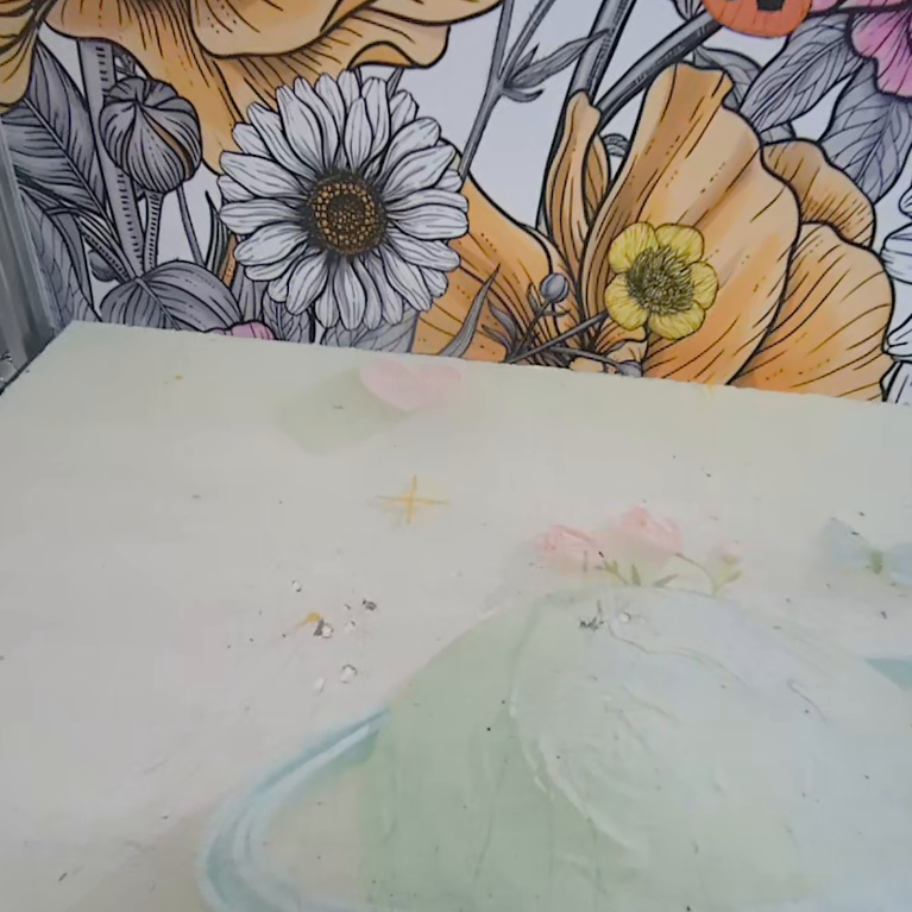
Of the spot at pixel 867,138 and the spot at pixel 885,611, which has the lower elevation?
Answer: spot at pixel 885,611
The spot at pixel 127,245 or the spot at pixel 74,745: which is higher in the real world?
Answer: spot at pixel 127,245
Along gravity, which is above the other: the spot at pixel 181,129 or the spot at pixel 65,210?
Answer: spot at pixel 181,129
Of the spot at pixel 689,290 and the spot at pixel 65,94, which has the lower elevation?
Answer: spot at pixel 689,290
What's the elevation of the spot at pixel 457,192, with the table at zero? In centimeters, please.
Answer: 7.3
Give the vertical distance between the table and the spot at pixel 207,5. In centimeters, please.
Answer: 13.9
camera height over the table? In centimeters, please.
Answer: 20.2
